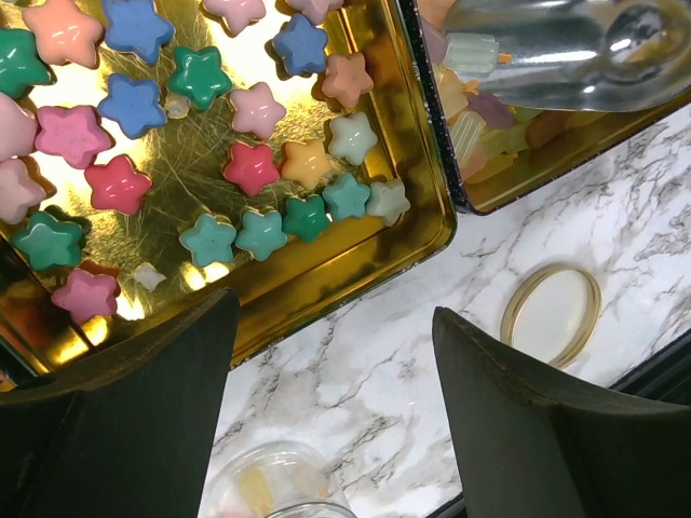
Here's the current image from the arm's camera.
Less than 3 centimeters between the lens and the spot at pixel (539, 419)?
no

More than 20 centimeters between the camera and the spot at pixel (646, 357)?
yes

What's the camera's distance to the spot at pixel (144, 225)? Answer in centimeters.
around 18.2 centimeters

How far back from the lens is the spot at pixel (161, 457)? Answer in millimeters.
around 93 millimeters

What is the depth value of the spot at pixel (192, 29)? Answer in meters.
around 0.166 meters

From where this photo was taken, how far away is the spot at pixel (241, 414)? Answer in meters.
around 0.239 meters

